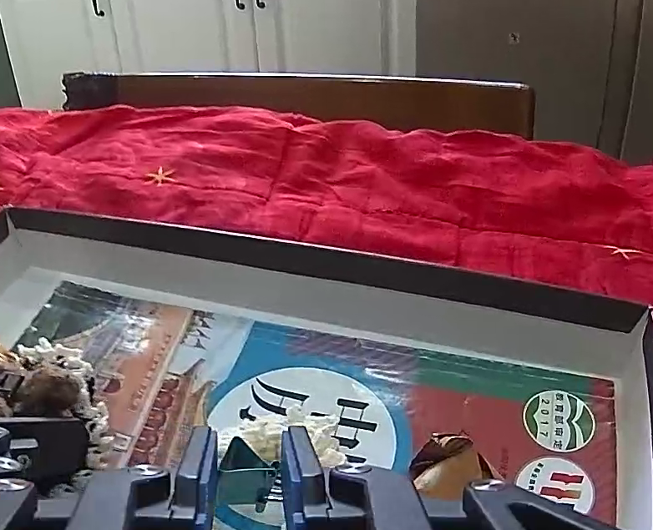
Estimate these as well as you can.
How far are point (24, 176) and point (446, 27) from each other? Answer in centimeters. Roughly 95.9 centimeters in a straight line.
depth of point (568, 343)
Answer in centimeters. Depth: 23.9 centimeters.
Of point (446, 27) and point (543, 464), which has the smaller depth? That would be point (543, 464).
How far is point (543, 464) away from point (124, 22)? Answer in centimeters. roughly 177.4 centimeters
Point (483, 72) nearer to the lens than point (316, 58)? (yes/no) yes
